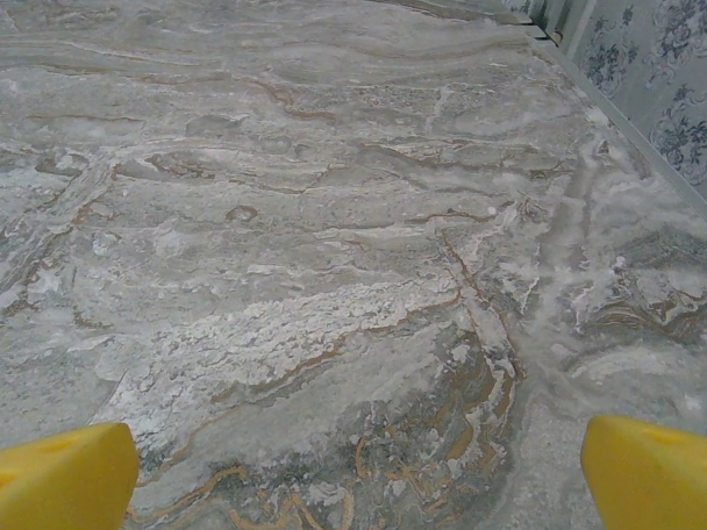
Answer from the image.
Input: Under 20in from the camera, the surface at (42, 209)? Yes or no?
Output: yes
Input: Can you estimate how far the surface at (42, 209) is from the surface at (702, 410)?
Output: 11.6in
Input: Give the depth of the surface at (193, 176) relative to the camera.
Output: 9.3in
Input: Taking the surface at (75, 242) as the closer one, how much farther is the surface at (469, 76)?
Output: 4.4in
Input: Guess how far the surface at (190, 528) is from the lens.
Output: 5.3in
